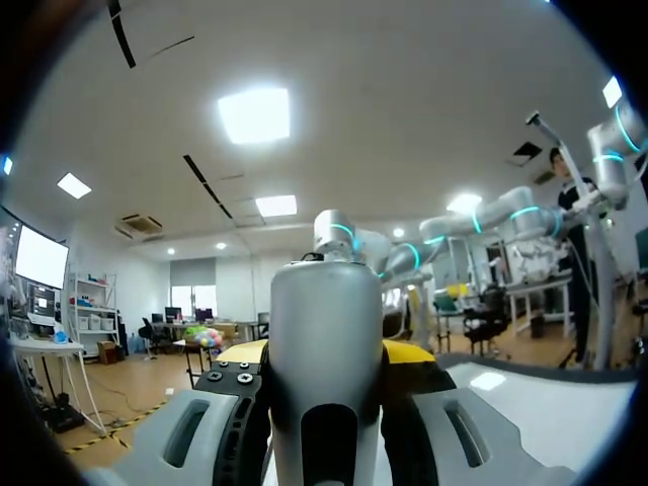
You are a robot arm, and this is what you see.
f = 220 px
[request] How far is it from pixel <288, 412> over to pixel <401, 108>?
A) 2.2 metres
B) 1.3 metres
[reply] A
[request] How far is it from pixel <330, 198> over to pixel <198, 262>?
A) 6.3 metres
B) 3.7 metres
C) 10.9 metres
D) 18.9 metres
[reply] B
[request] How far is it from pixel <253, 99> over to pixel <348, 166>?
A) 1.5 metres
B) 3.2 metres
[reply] A
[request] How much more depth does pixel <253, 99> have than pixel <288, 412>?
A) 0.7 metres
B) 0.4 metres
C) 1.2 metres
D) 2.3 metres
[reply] C
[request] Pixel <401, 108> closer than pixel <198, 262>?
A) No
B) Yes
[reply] B
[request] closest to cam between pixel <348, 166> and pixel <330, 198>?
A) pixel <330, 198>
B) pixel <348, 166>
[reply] B
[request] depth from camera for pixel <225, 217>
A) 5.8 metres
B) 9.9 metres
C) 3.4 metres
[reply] C
